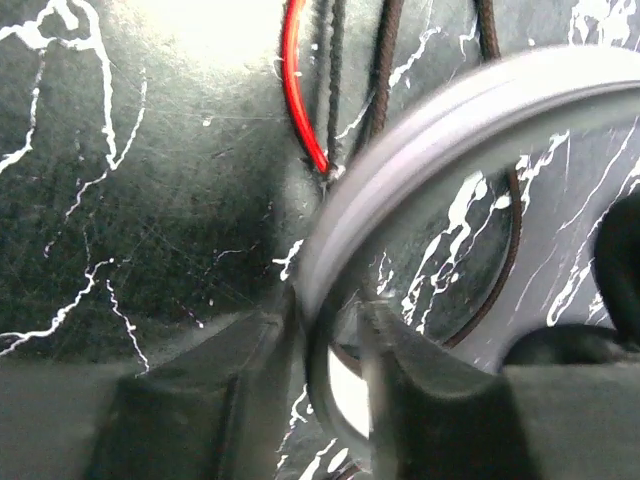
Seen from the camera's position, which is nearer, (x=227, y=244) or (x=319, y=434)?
(x=227, y=244)

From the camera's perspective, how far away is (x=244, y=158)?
12.9 cm

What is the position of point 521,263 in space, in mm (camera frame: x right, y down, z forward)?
(107, 12, 226)

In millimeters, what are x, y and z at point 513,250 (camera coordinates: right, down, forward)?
(98, 5, 215)

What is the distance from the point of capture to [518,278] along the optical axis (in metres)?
0.231

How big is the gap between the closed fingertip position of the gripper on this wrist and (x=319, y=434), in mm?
90

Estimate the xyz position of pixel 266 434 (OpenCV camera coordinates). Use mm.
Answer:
(-11, 39, 87)

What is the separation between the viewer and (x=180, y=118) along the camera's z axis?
115mm

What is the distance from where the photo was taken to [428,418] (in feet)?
0.149

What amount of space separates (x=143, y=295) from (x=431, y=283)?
12.2 centimetres

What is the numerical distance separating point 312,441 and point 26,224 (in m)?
0.152

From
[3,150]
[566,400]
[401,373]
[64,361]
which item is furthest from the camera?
[64,361]

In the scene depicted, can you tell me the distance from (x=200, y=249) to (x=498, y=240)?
0.472 feet

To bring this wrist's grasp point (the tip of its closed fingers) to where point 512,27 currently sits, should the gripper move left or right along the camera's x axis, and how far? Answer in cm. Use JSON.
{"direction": "right", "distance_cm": 7.0}

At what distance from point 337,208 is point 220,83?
49 mm

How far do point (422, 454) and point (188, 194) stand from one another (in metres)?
0.096

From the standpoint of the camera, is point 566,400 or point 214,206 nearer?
point 566,400

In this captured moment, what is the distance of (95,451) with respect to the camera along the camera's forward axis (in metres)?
0.031

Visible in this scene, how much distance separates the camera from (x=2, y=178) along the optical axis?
102 mm

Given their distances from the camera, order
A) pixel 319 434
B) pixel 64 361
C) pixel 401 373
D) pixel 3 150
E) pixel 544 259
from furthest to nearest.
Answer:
pixel 544 259 → pixel 319 434 → pixel 64 361 → pixel 3 150 → pixel 401 373

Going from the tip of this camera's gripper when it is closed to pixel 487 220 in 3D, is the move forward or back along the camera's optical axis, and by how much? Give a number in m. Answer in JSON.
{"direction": "forward", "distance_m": 0.047}

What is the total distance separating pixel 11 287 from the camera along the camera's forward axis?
113 millimetres

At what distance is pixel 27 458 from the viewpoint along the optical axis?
30 mm

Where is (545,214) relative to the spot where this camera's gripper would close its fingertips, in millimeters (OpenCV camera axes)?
(114, -32, 68)

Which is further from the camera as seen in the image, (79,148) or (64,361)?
(64,361)

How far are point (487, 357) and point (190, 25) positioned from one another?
0.229 meters

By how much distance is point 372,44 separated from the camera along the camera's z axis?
5.24 inches
